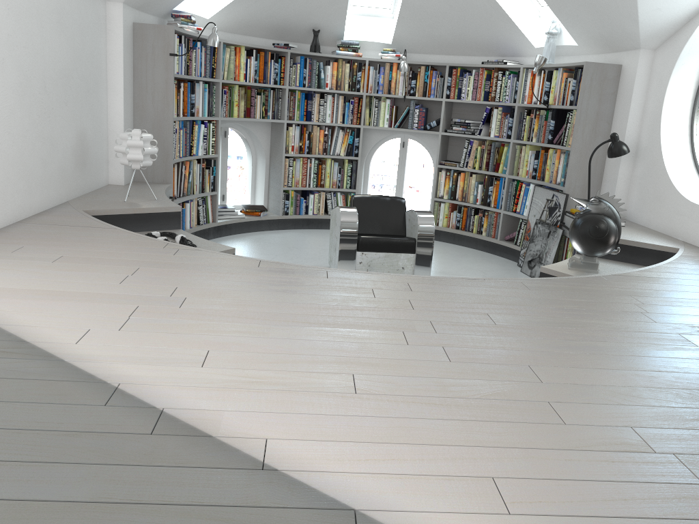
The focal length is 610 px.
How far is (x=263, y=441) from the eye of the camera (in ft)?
4.92

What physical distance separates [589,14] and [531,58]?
1338 mm

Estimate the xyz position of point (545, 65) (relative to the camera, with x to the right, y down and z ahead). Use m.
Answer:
(1.96, -1.78, 6.04)

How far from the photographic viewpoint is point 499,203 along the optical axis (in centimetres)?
672

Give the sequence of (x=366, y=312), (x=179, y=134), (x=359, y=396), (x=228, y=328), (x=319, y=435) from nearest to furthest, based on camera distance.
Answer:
(x=319, y=435) → (x=359, y=396) → (x=228, y=328) → (x=366, y=312) → (x=179, y=134)

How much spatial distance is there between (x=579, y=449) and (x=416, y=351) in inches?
26.9

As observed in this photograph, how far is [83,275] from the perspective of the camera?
2681 mm

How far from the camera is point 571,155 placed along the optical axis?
222 inches

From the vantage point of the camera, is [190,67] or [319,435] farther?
[190,67]

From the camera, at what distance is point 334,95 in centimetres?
714

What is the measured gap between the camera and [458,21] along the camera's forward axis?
658 cm

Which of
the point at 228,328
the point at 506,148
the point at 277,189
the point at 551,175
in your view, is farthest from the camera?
the point at 277,189

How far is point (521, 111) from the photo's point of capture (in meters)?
6.44

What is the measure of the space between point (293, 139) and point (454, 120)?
6.21 feet

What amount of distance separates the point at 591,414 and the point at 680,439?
23 centimetres

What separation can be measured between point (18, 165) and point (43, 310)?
1.69 metres

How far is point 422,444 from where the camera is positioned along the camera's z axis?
1544mm

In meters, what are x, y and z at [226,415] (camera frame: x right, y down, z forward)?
(-0.33, 0.46, 1.61)

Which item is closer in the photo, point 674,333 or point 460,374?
point 460,374

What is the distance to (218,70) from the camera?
20.1 ft

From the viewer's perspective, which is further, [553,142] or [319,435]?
[553,142]

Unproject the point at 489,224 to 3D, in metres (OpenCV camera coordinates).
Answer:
(1.59, -0.22, 6.85)

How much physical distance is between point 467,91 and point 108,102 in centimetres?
382
